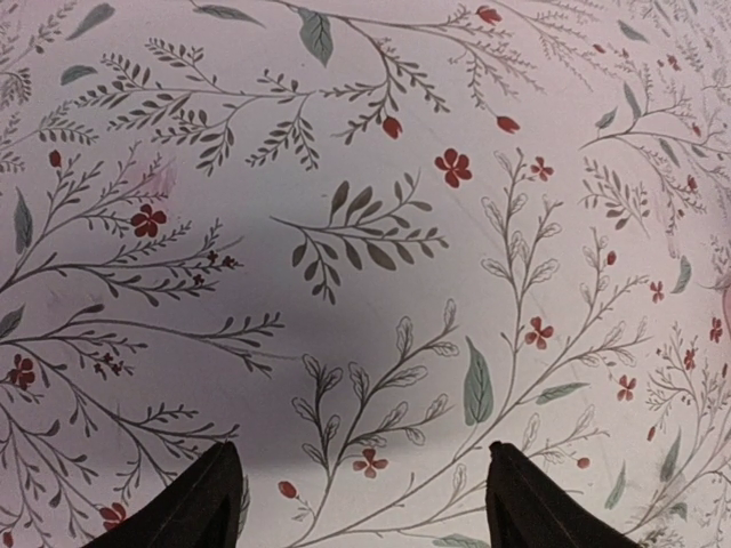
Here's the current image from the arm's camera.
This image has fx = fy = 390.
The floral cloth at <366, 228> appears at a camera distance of 149 millimetres.
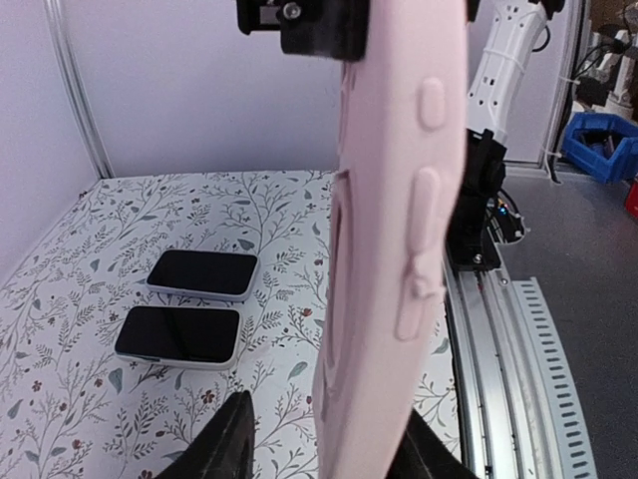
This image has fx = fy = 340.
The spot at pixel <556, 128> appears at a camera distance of 536 millimetres.
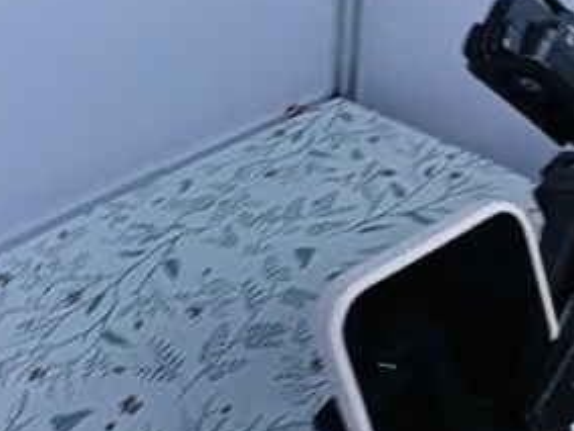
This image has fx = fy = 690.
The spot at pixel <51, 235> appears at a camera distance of 637 millimetres.
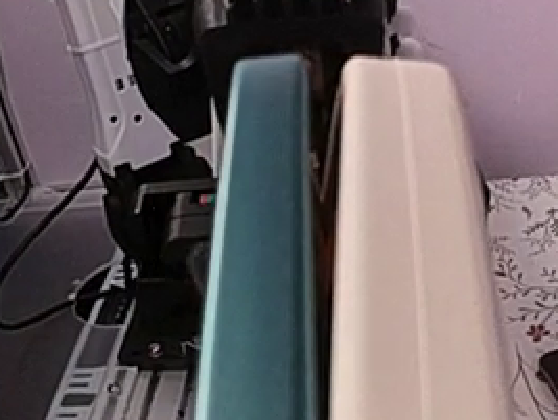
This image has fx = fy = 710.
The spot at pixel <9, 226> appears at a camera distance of 798 millimetres.
